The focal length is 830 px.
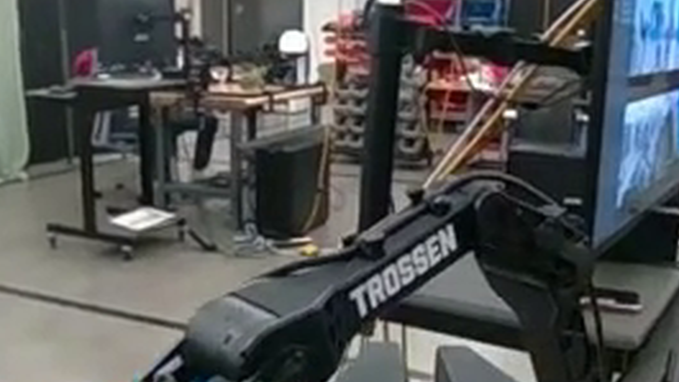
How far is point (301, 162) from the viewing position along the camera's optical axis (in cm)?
443.6

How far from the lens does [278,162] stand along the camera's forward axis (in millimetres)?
4369

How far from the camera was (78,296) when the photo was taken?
12.471 feet

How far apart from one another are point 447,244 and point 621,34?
0.566m

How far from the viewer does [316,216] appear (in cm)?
465.0

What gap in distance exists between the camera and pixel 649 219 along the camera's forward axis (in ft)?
4.270

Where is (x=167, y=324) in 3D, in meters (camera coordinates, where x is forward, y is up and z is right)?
(3.524, -0.571, -0.731)

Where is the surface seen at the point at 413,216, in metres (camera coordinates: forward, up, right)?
(0.547, -0.017, 0.049)

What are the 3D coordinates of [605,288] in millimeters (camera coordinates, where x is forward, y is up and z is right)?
(1158, -138, 375)

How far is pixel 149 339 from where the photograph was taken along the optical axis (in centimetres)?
335.5

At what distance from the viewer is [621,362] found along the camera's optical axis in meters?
1.034

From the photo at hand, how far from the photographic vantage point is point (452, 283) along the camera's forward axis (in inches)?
46.90

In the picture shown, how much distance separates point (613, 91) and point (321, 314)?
665 millimetres

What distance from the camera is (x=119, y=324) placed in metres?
3.504
